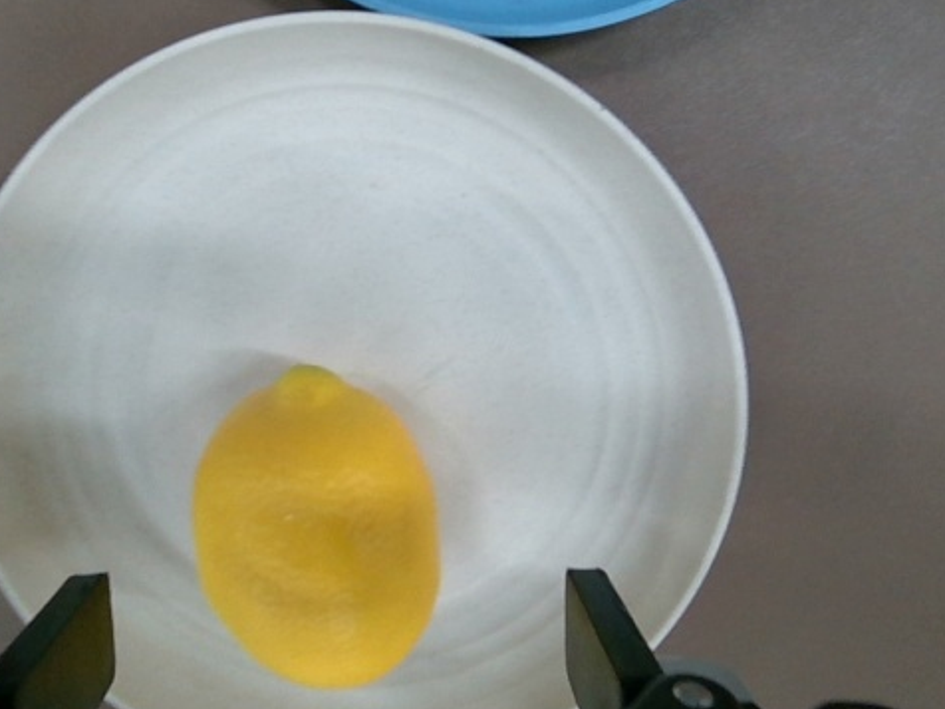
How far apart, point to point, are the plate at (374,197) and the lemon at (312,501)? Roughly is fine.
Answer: roughly 89 millimeters
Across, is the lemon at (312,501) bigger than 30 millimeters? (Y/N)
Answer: Y
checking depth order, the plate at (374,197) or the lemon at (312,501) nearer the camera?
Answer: The nearer one is the lemon.
